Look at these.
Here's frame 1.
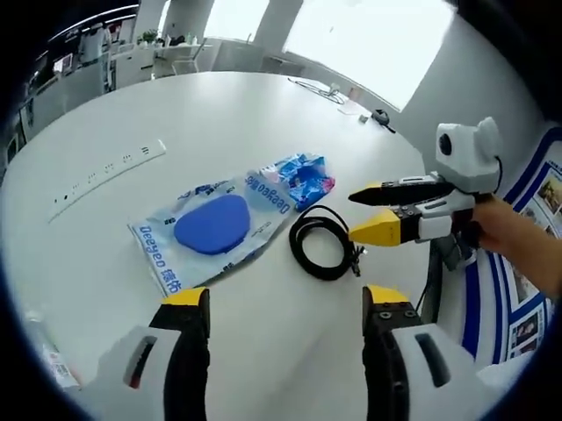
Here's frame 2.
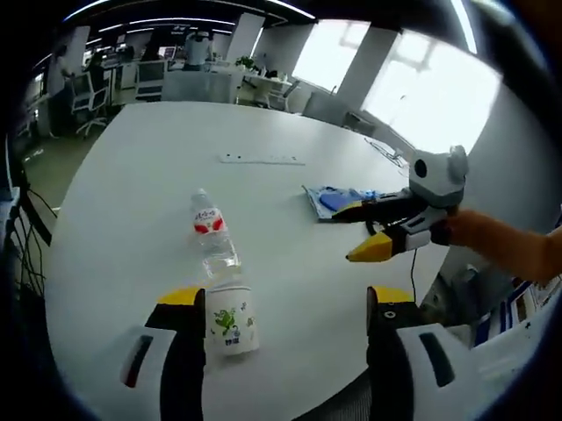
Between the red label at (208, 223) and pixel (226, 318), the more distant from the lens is the red label at (208, 223).
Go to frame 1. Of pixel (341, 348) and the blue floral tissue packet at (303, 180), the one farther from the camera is the blue floral tissue packet at (303, 180).
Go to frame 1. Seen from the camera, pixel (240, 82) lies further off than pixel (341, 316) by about 0.47 m.
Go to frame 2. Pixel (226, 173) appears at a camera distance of 0.44 m.
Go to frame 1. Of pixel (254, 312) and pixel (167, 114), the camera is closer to pixel (254, 312).
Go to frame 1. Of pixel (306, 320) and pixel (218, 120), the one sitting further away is pixel (218, 120).
